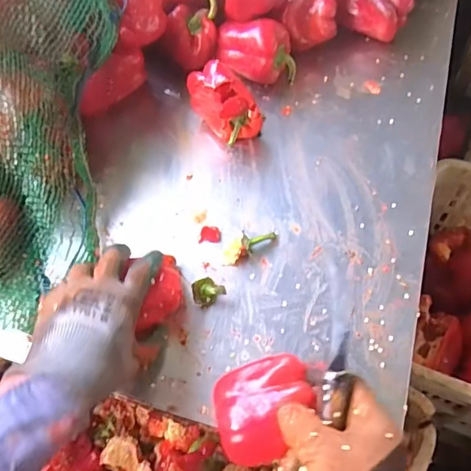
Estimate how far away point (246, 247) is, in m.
0.54
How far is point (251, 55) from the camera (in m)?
0.64
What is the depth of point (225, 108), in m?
0.59
